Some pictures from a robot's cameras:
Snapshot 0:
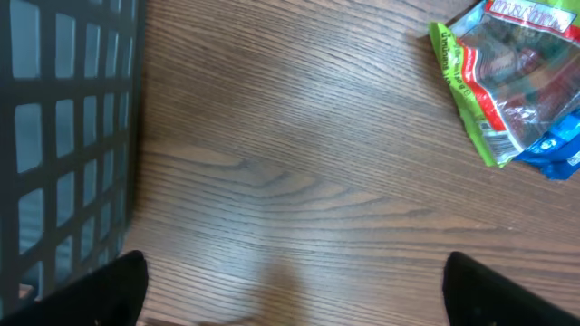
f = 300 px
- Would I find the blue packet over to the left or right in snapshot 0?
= right
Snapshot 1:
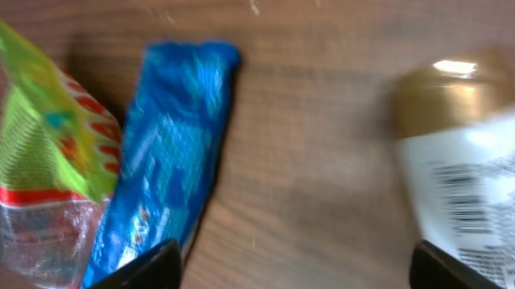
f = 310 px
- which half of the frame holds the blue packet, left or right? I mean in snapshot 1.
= left
